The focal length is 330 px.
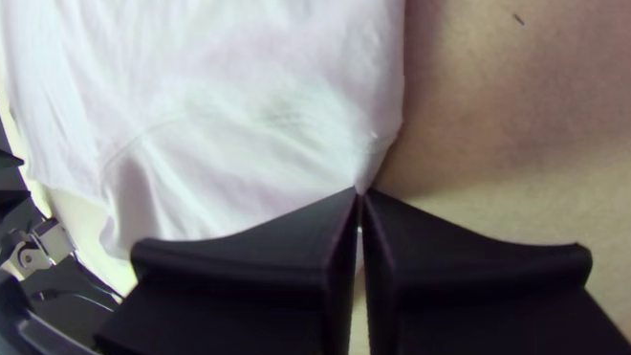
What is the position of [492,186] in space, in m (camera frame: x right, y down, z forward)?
(0.056, 0.005, 0.094)

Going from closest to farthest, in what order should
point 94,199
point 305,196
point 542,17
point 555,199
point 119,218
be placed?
point 542,17
point 555,199
point 305,196
point 119,218
point 94,199

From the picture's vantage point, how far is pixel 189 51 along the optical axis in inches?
4.58

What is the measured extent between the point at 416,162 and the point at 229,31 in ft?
0.25

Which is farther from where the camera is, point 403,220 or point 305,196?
point 305,196

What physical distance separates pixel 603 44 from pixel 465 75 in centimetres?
4.3

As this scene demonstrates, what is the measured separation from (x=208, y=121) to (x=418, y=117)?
79mm

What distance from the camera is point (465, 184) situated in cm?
9.8

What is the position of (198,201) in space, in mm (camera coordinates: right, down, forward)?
(-57, 13, 155)

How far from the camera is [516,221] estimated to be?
97 millimetres

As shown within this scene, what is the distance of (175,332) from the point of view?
0.04m

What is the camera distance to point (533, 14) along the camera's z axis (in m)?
0.06

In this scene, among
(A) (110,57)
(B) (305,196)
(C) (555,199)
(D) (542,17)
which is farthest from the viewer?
(A) (110,57)

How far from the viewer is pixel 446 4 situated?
0.07 metres

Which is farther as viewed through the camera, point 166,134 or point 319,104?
point 166,134

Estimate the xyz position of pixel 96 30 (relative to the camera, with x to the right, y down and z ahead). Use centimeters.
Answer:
(-12.9, -7.3, 14.2)

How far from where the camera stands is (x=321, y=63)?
0.09 metres

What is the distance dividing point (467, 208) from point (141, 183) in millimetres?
174

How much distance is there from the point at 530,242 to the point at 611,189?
35 mm

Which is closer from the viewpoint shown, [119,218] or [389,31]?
[389,31]

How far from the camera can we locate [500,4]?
2.58 inches

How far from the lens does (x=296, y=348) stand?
0.120 feet

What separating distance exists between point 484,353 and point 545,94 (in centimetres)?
7.4
